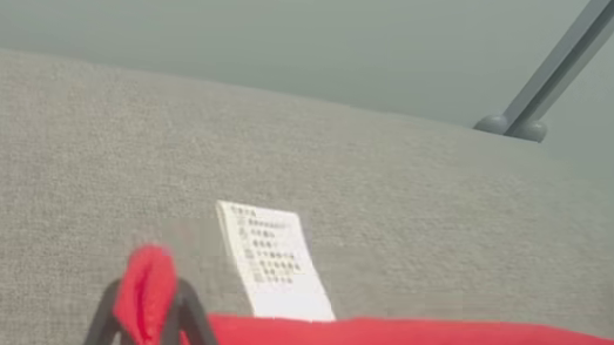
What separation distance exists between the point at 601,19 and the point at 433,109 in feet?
0.669

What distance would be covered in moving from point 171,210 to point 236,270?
0.037 metres

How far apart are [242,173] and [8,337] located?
143 millimetres

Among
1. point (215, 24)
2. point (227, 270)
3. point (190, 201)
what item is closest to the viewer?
point (227, 270)

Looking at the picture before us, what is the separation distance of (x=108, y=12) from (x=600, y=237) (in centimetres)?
46.8

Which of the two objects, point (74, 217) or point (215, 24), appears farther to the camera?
point (215, 24)

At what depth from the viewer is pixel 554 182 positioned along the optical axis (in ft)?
1.348

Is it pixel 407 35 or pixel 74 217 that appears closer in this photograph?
pixel 74 217

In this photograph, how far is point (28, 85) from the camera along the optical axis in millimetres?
274

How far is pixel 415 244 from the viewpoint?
280 mm

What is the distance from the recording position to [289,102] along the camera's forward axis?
0.375 metres

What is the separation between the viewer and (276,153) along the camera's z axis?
303mm

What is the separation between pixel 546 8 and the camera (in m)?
0.751

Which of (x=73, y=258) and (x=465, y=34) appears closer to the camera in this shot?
(x=73, y=258)

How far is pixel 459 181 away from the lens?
0.357 m

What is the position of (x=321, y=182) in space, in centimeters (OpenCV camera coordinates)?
(0.6, 0.5, 29.3)

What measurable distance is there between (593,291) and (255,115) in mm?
191

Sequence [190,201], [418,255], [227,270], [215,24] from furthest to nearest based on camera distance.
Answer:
[215,24]
[418,255]
[190,201]
[227,270]

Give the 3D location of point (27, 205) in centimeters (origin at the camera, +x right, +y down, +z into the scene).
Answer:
(-10.1, 1.1, 19.6)

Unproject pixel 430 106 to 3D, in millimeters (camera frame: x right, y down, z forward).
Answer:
(147, -79, 788)

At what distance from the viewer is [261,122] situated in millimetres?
328

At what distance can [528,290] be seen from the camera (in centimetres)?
28.8

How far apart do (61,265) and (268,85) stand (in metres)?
0.533
